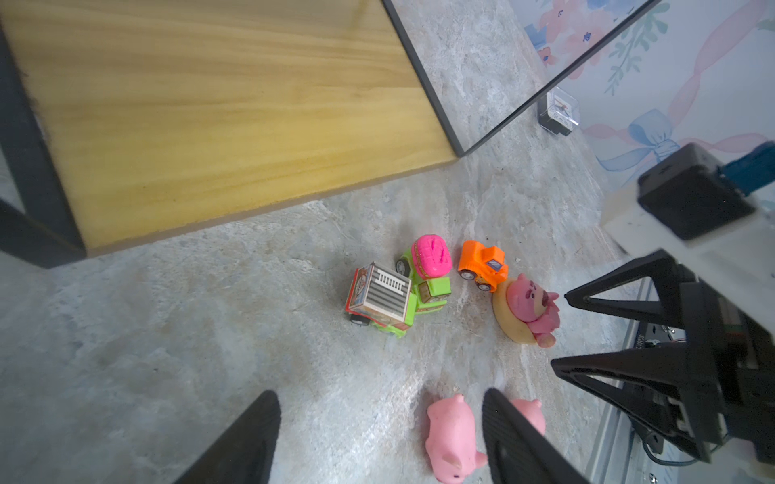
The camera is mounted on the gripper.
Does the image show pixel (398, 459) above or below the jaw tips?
below
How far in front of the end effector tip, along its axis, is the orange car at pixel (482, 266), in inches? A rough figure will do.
approximately 5 inches
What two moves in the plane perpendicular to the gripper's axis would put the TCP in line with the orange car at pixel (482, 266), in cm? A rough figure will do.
right: 9 centimeters and down: 3 centimeters
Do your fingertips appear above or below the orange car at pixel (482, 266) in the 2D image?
below
